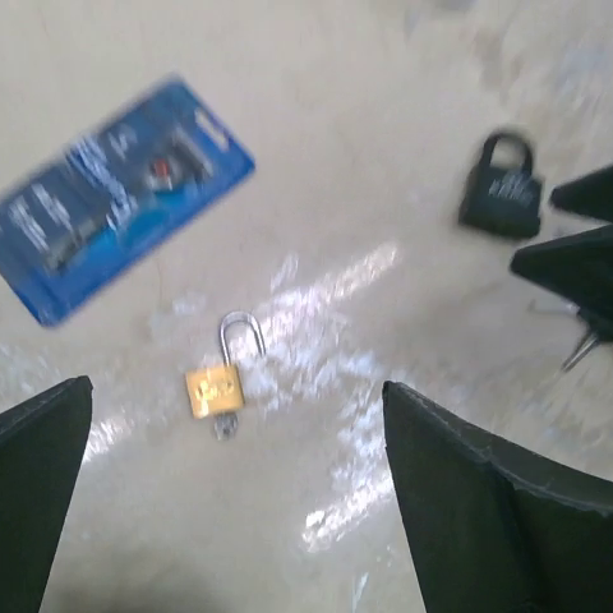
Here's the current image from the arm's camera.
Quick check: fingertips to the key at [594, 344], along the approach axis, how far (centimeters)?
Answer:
14.8 cm.
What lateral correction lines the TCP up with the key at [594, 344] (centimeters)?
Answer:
Right by 26.1 cm.
